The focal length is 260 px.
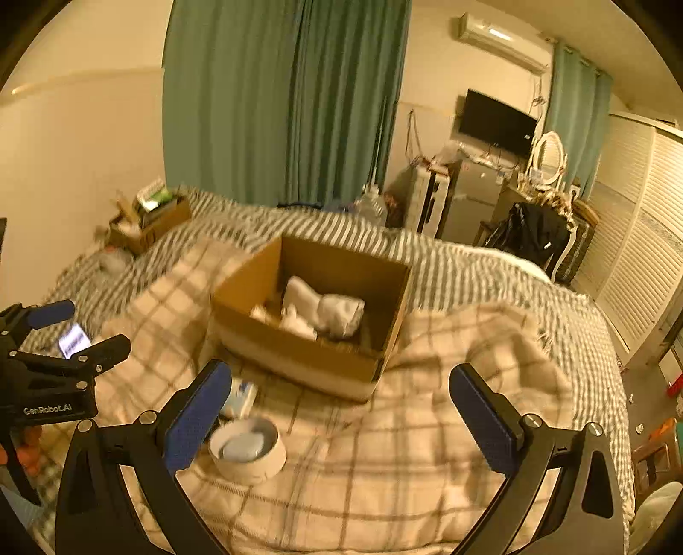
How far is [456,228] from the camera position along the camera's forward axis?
195.7cm

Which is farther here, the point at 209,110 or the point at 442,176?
the point at 442,176

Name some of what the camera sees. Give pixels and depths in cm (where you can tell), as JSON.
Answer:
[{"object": "white-blue packet", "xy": [241, 397], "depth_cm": 27.6}, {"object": "open cardboard box", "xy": [299, 342], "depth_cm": 26.1}, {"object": "white round container", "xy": [248, 448], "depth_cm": 21.5}, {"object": "lit phone", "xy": [74, 340]}]

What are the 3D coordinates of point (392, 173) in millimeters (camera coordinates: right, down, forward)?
(463, -1010, 2184)

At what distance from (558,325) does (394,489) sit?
20.10 inches

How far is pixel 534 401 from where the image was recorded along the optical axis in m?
0.245

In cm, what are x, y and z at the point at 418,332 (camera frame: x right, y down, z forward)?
(11.4, 6.9, 37.6)

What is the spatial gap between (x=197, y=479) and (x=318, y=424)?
0.158 meters

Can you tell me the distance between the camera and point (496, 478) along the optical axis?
0.583ft

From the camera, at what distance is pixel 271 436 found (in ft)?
0.777

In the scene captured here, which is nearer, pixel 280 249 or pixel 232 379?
pixel 232 379

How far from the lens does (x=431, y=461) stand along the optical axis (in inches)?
7.95

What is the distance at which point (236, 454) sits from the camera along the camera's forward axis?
21.1 cm

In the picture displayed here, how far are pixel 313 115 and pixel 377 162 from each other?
0.730 m

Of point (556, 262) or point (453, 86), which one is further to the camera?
point (556, 262)

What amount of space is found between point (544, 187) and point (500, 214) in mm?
595

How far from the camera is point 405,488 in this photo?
0.585 feet

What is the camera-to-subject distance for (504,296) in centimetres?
43.2
